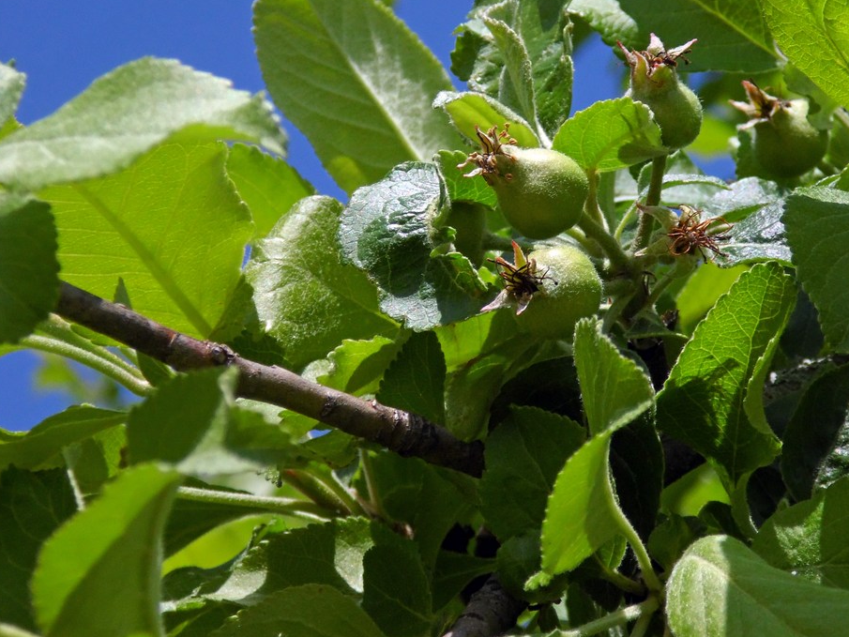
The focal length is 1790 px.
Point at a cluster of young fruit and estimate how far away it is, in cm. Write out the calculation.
Pixel: (567, 188)
Opposite edges: (492, 261), (805, 100)
Apparent size = sqrt((805 - 492)^2 + (261 - 100)^2) = 352 px
Real size: about 7.1 cm
Distance = focal length * real size / apparent size = 1790 * 7.1 / 352 = 36.1 cm
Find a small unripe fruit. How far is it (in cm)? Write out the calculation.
Pixel: (532, 185)
Opposite edges: (478, 135), (578, 219)
Apparent size = sqrt((578 - 478)^2 + (219 - 135)^2) = 131 px
Real size: about 2.6 cm
Distance = focal length * real size / apparent size = 1790 * 2.6 / 131 = 35.5 cm
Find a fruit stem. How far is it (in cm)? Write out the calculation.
Pixel: (650, 202)
Opposite edges: (639, 249), (660, 157)
Apparent size = sqrt((660 - 639)^2 + (249 - 157)^2) = 94 px
Real size: about 2.1 cm
Distance = focal length * real size / apparent size = 1790 * 2.1 / 94 = 40.0 cm
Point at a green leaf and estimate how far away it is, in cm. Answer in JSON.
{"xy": [805, 634], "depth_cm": 31.6}
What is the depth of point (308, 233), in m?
0.400
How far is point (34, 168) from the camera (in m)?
0.293
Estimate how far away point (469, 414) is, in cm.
37.9
